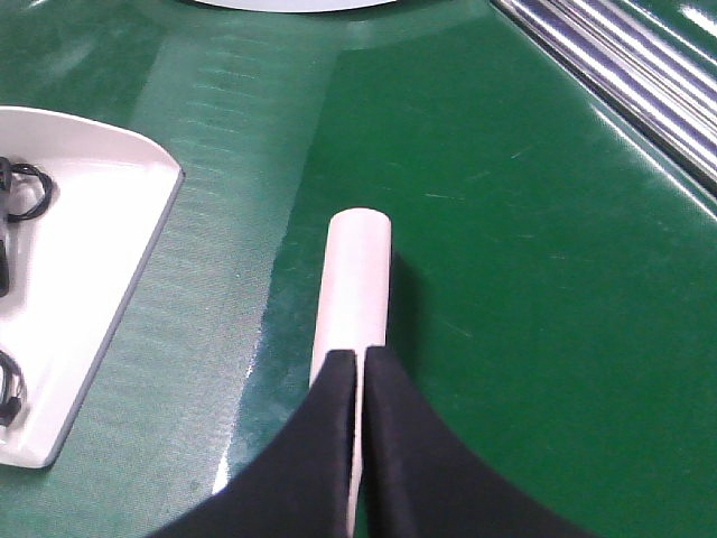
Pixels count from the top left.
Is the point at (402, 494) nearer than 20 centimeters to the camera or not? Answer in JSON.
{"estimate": true}

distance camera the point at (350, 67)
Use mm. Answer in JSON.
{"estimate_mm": 475}

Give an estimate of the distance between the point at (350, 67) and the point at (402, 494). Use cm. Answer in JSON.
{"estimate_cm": 44.9}

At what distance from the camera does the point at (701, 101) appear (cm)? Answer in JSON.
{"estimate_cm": 43.4}

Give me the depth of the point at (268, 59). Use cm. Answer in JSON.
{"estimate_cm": 48.5}

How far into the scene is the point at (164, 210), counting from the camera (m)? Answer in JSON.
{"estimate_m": 0.411}

